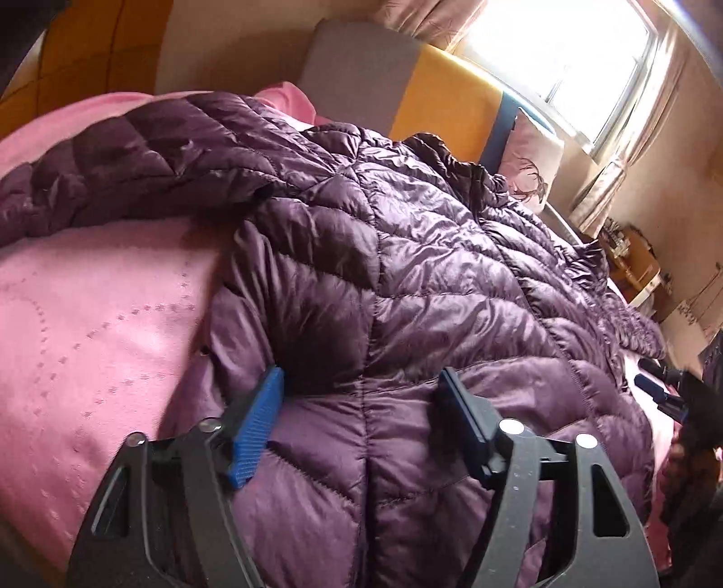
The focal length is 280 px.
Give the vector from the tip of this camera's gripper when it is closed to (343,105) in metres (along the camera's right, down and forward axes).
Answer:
(-0.064, -0.726, 0.668)

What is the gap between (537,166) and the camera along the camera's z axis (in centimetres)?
86.4

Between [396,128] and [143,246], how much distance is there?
0.983 meters

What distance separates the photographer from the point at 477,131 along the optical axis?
2.897 feet

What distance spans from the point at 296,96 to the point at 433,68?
20.66 inches

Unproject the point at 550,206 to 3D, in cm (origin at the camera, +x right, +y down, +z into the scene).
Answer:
(89.2, -44.5, 103.1)

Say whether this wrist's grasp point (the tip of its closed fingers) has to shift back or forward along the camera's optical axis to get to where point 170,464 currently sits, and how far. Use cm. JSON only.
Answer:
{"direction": "back", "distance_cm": 7.4}

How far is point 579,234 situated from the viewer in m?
1.433

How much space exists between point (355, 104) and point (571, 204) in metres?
1.520

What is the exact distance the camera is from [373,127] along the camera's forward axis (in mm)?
857

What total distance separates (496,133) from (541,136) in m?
0.196

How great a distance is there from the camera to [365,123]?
84.6cm

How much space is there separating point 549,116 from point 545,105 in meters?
0.073

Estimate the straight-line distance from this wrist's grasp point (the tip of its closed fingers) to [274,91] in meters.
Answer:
0.866

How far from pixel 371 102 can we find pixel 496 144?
1.747 ft

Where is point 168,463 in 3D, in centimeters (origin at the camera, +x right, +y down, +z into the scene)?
(-5.7, 4.8, 5.6)

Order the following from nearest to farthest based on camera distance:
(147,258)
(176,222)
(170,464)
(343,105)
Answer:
1. (170,464)
2. (147,258)
3. (176,222)
4. (343,105)

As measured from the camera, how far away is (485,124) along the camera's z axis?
2.834ft

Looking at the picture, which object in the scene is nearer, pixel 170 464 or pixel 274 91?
pixel 170 464

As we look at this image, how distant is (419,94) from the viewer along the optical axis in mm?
791

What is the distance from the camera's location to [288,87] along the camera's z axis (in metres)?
0.649

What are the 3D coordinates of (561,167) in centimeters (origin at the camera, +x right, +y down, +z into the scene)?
(121.7, -81.8, 121.8)

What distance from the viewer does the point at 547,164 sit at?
86.8cm

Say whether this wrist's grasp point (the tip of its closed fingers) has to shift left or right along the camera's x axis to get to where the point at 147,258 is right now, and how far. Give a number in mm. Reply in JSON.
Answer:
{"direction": "left", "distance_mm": 130}

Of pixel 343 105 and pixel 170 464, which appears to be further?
pixel 343 105

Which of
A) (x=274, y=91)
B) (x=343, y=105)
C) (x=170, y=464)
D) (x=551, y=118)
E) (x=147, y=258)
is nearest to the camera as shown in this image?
(x=170, y=464)
